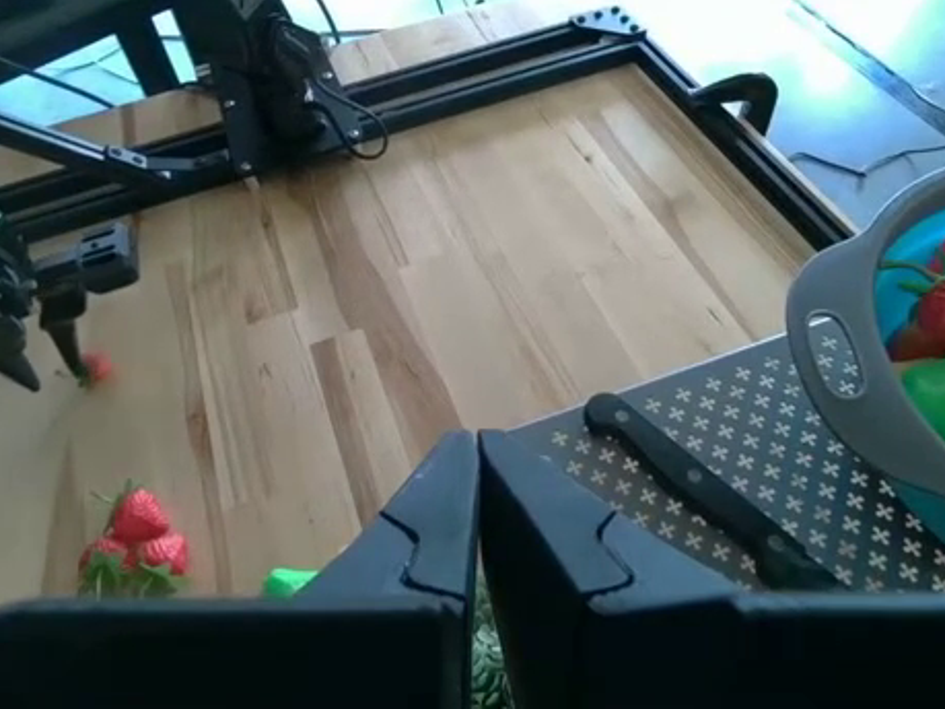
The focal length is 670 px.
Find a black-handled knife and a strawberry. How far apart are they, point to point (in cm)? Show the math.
Black-handled knife: at (789, 571), depth ≈ 26.1 cm
Strawberry: at (141, 522), depth ≈ 42.6 cm
Gap in the image plane ≈ 32.7 cm
Depth gap = 42.6 - 26.1 = 16.5 cm
Total distance = sqrt(gap in the image plane^2 + depth gap^2) = sqrt(32.7^2 + 16.5^2) = 36.6 cm
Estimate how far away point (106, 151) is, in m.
0.592
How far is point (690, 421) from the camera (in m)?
0.310
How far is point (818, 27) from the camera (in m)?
2.135
